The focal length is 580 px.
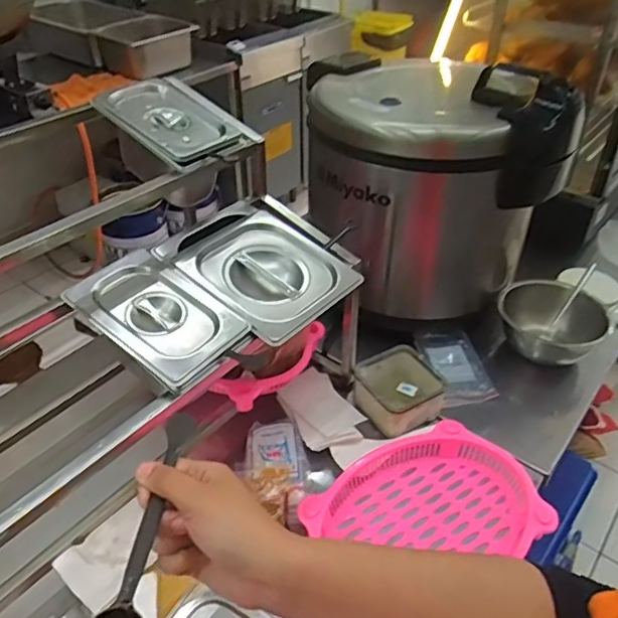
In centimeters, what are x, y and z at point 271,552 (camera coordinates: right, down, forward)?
(-2.3, 15.0, 35.5)

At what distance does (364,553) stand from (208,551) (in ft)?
0.327

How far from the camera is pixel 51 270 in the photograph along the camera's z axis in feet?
8.561

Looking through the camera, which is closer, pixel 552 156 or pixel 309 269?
pixel 309 269

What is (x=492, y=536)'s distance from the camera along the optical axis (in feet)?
2.272

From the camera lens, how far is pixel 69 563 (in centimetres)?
61.7

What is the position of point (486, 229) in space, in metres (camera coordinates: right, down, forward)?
(0.275, -0.122, 0.894)

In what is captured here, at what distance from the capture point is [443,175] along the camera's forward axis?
793 mm

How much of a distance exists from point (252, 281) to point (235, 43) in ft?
6.792

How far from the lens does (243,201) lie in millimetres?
819

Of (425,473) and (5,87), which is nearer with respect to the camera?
(425,473)

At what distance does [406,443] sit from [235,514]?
1.466ft

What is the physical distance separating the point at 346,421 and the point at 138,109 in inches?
19.71

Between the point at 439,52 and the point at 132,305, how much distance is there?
0.996m

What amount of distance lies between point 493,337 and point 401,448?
468 millimetres

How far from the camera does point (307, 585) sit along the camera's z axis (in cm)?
35.6

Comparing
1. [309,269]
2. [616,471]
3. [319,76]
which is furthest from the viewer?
[616,471]

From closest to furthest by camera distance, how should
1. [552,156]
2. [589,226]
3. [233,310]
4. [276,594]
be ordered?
1. [276,594]
2. [233,310]
3. [552,156]
4. [589,226]

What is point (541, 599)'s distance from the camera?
1.226 ft

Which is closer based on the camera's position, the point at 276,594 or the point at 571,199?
the point at 276,594

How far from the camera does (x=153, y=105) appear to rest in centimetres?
75.6

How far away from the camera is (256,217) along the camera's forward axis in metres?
0.758

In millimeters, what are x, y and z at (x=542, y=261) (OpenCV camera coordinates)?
(441, -91, 1092)
